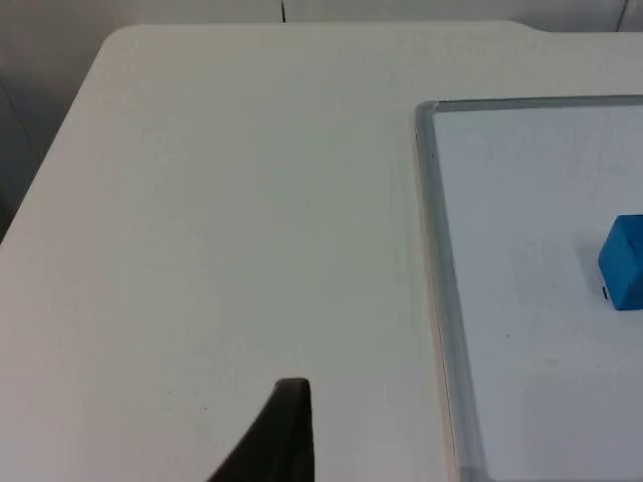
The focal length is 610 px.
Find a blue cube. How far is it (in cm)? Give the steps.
Position in the image: (624, 261)
Edges: (620, 215), (620, 310)
Size in pixels = 310 − 215 = 95 px
Real size ≈ 6.9 cm
Depth = focal length × real size / size in pixels = 610 × 6.9 / 95 = 44.3 cm
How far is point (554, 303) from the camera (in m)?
0.458
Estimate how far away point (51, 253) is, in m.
0.504
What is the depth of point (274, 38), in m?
0.713
